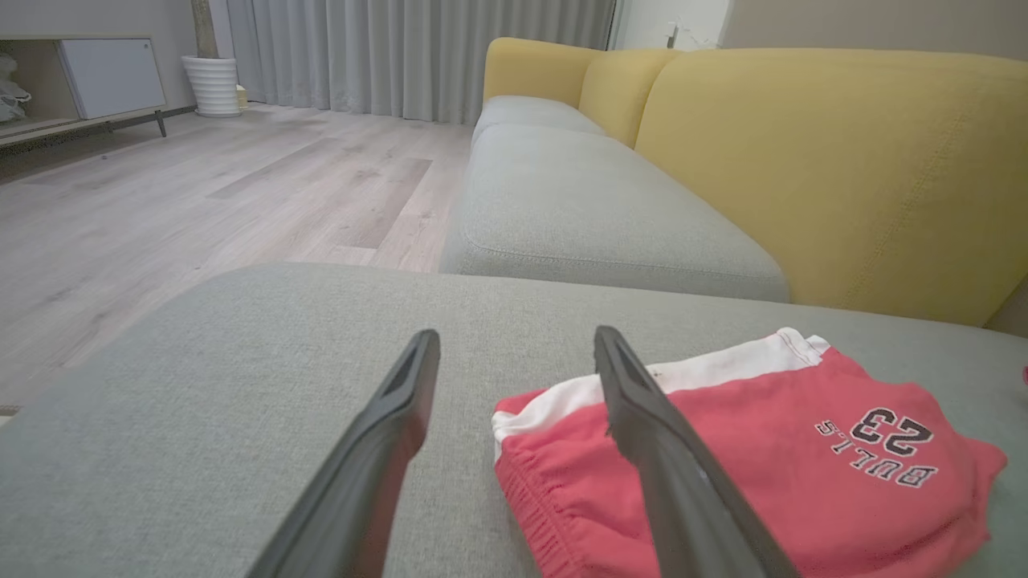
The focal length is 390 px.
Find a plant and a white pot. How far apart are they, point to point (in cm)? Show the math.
Plant: pixel (209, 26), depth ≈ 247.7 cm
White pot: pixel (209, 71), depth ≈ 250.7 cm
Gap in the image plane ≈ 28.9 cm
Depth gap = 250.7 - 247.7 = 3.0 cm
Straight-line distance = sqrt(gap in the image plane^2 + depth gap^2) = sqrt(28.9^2 + 3.0^2) = 29.1 cm
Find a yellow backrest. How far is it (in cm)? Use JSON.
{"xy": [851, 149], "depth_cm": 57.8}
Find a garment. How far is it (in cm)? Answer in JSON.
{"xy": [862, 478], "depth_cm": 19.9}
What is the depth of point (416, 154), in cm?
236.5
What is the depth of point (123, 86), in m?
1.767
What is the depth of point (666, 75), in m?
1.281
